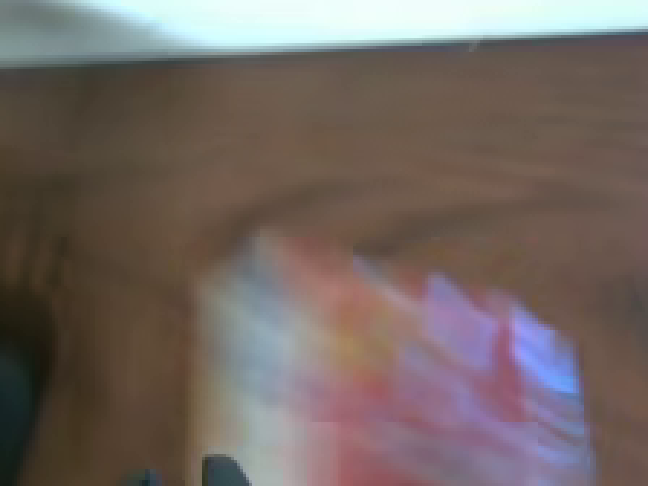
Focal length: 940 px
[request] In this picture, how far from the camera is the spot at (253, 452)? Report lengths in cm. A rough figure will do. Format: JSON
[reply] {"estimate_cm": 44}
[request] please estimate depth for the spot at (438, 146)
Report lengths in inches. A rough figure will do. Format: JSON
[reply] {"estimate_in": 16}
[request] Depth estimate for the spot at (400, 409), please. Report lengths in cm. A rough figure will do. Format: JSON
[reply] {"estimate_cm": 40}
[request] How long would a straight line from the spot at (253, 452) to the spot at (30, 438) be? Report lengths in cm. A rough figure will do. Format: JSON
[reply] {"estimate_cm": 17}
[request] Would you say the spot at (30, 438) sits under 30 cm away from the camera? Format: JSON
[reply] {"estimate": false}
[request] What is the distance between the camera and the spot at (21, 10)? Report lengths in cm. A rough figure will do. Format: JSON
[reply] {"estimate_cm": 54}
